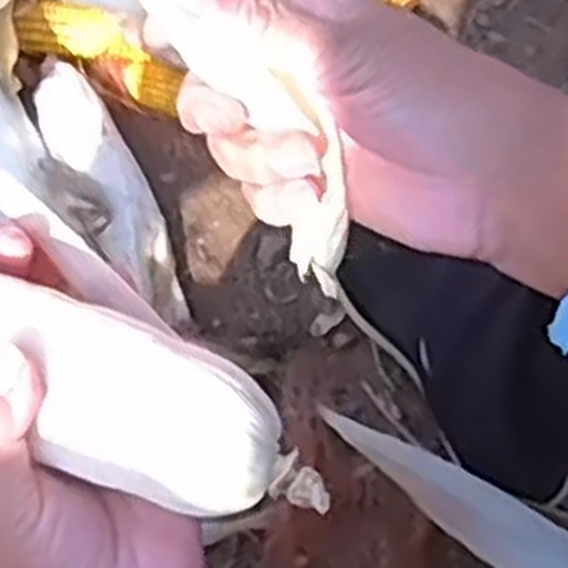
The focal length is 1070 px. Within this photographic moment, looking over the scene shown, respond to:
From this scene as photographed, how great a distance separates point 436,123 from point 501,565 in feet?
1.394

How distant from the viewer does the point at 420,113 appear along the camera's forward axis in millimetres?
320

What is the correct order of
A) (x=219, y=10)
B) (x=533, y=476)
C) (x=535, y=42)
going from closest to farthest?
(x=219, y=10)
(x=533, y=476)
(x=535, y=42)

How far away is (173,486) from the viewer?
343mm

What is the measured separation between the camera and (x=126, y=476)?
0.344m

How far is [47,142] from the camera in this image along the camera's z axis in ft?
2.537

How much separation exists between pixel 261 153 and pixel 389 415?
0.412m

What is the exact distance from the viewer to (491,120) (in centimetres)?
32.3

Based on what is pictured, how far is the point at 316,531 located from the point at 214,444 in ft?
1.186

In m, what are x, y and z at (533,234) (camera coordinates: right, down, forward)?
(0.074, -0.015, 0.328)

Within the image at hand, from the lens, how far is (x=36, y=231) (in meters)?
0.367

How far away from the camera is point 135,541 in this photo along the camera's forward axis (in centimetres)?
36.1

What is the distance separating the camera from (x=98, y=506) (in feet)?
1.170

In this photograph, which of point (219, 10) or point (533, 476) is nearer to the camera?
point (219, 10)

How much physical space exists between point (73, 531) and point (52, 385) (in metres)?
0.047

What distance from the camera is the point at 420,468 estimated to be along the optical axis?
2.180ft

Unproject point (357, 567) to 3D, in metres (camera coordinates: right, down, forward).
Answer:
(0.043, 0.169, 0.681)

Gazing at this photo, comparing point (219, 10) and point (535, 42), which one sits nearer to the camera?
point (219, 10)

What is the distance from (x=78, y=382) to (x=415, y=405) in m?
0.432

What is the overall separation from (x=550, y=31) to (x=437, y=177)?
0.578 metres

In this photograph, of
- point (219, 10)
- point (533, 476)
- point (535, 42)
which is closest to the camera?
point (219, 10)

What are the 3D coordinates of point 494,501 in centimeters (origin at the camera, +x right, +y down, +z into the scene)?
(12.6, 12.9, 67.9)

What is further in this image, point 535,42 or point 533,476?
point 535,42
